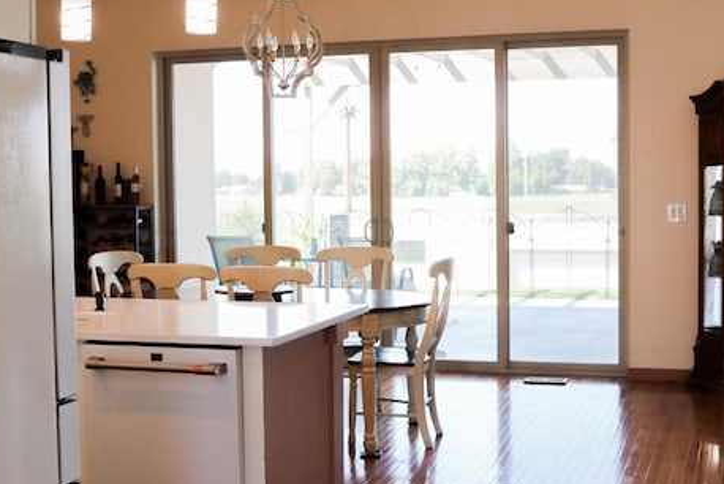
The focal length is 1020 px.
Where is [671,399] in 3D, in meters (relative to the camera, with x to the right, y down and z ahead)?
(1.91, 0.97, 6.23)

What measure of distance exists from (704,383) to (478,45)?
2761 millimetres

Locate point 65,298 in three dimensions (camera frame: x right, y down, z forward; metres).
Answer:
(-0.66, 0.12, 2.30)

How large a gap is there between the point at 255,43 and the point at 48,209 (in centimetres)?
351

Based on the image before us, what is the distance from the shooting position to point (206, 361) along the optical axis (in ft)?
11.1

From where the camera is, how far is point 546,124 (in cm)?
710

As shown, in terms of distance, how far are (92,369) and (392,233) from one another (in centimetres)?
408

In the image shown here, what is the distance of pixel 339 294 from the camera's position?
550 centimetres

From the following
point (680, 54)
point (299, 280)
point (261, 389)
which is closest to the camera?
point (261, 389)

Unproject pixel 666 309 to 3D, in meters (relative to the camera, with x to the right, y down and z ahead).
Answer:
(2.06, 0.45, 6.79)

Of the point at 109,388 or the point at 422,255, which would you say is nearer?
the point at 109,388

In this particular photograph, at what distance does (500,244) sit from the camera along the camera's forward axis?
720cm

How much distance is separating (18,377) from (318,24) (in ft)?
18.3

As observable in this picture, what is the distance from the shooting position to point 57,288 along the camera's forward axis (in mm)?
2276

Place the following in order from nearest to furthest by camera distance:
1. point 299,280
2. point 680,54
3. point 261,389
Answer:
point 261,389, point 299,280, point 680,54

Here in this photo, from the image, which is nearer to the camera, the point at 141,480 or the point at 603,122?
the point at 141,480

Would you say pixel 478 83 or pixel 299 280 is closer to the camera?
pixel 299 280

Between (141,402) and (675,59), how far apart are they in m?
4.59

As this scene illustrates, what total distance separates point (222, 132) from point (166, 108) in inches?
18.3

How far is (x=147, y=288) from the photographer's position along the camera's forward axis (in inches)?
303

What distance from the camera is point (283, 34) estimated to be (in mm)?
7113

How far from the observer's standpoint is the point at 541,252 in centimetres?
716

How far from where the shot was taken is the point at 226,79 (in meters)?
7.80
